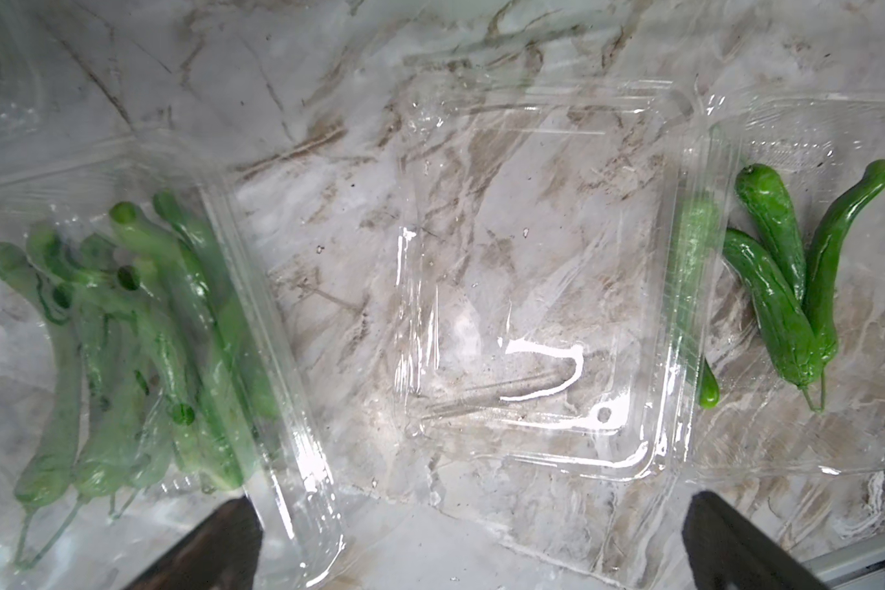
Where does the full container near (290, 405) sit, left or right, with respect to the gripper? left
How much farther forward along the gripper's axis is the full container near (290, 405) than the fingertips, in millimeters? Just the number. 110
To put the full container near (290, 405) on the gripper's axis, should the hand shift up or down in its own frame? down
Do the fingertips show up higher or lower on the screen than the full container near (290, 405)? lower
